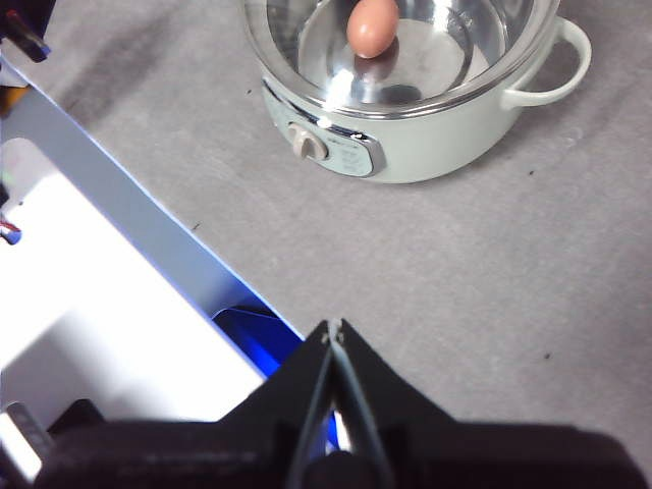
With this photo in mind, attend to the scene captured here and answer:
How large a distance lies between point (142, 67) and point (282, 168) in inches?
8.55

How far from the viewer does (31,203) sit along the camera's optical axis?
1.628ft

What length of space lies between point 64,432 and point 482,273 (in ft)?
1.33

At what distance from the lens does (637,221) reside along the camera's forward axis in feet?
1.33

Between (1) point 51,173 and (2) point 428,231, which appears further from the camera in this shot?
(1) point 51,173

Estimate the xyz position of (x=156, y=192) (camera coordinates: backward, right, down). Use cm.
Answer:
(-48.4, -18.7, -5.4)

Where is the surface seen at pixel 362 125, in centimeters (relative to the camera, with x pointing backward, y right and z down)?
(-33.2, 2.0, -8.5)

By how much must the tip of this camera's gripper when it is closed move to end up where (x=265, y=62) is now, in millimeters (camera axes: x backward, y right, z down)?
(-219, -53, -164)

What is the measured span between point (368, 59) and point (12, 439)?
446 mm

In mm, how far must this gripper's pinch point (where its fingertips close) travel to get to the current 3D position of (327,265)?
304

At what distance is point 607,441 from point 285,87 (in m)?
0.33

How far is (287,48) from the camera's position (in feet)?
1.37

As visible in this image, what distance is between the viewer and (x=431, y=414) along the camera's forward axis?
0.08 metres

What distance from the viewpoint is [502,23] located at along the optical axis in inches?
15.51

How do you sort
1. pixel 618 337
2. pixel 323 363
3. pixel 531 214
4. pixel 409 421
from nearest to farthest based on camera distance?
pixel 409 421
pixel 323 363
pixel 618 337
pixel 531 214

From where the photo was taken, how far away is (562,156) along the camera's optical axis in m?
0.43

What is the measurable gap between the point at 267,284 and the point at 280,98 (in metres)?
0.17

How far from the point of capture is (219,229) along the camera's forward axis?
18.23 inches

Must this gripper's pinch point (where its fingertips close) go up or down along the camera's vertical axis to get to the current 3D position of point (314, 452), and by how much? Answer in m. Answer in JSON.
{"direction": "down", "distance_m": 0.017}

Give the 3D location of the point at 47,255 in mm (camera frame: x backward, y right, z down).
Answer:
(-475, -295, 13)

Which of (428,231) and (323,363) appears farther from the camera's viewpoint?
(428,231)

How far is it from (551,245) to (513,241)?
0.03 meters

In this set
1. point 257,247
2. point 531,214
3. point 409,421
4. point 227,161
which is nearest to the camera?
point 409,421

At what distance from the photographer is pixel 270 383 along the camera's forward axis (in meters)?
0.09

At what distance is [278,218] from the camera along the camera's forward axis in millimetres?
457

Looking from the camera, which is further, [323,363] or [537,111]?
[537,111]

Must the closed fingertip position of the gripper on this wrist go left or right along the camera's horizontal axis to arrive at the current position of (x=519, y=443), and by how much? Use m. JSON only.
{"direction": "right", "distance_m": 0.022}
